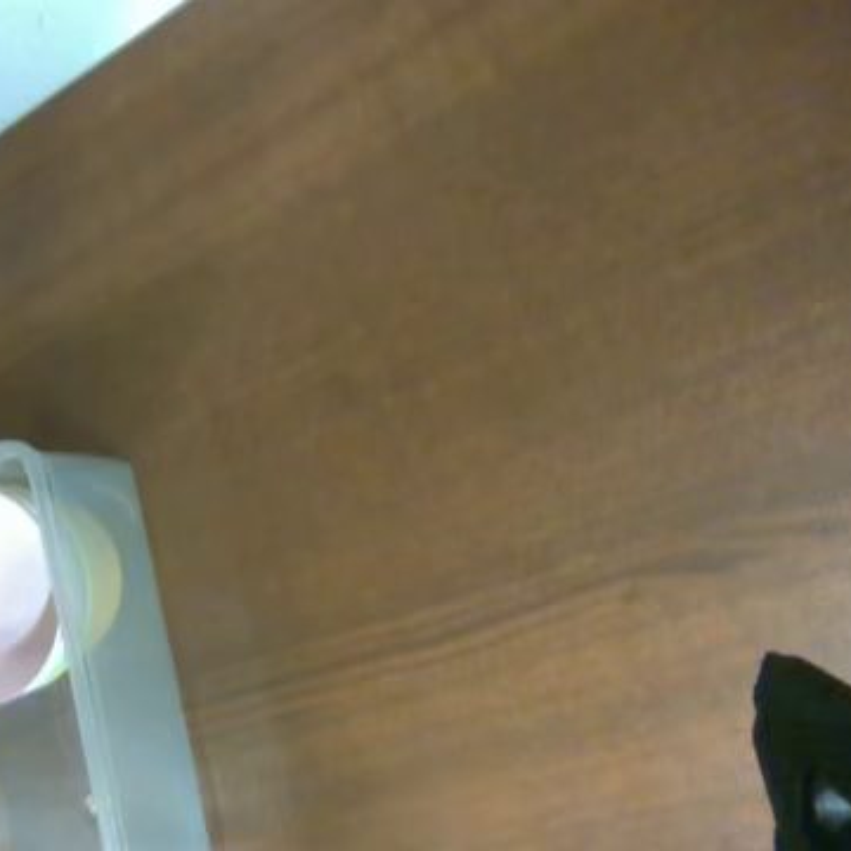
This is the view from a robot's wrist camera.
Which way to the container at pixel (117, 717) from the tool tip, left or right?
Left

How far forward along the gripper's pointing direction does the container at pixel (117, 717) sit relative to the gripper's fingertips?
0.240 meters

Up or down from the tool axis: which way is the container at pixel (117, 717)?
Down

